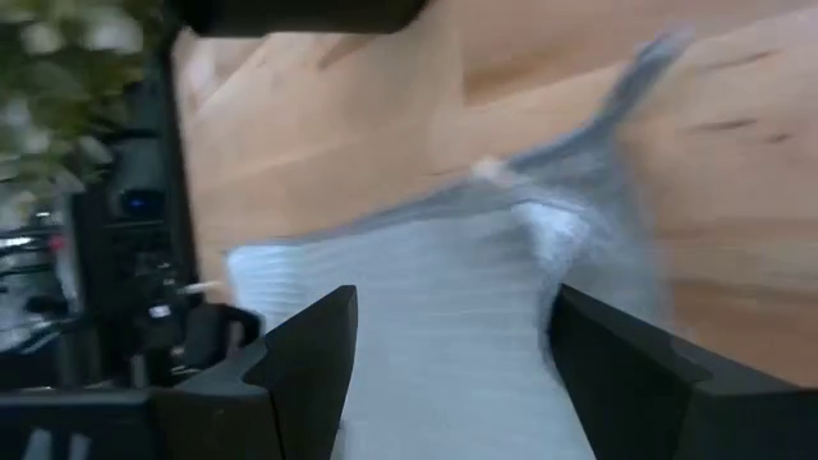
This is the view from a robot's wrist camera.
tool tip to the towel seen at <435, 307> (mm):
68
